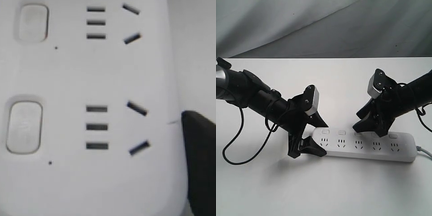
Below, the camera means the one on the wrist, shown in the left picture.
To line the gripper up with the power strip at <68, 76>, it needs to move 6 millimeters to the left.
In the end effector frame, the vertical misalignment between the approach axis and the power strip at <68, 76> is 25 millimeters up.
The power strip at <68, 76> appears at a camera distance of 119 millimeters.
